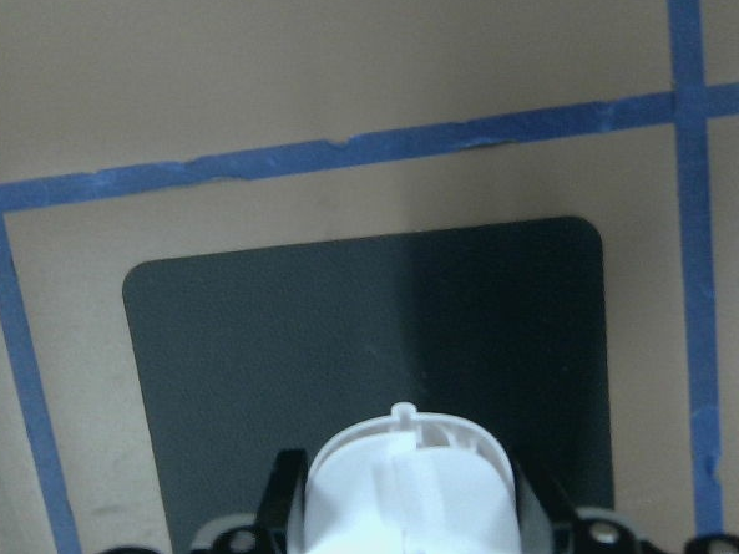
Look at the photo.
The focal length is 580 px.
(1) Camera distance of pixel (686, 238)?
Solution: approximately 19.3 centimetres
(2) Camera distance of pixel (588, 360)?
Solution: approximately 20.1 centimetres
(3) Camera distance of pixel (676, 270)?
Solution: approximately 19.5 centimetres
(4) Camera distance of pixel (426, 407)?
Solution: approximately 20.5 centimetres
